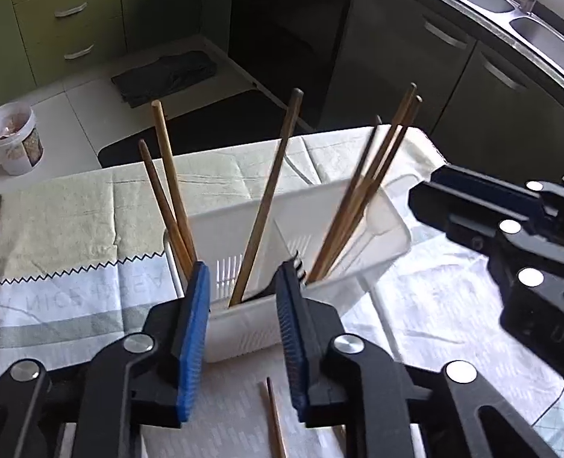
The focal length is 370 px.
1. Which is nearer to us in this shot, the spot at pixel 329,105 or the white slotted plastic basket seen at 366,235?
The white slotted plastic basket seen at 366,235
2. So is the spot at pixel 416,358 further from the camera than 18 cm, would you say?
Yep
3. Check: the spot at pixel 493,2 nearer than 200 cm to camera?
Yep
4. what depth is the spot at pixel 58,46 at
Give it in cm.
Approximately 124.2 cm
5. What's the z-distance of the spot at pixel 279,50 from the camera in cm?
Approximately 130.1 cm
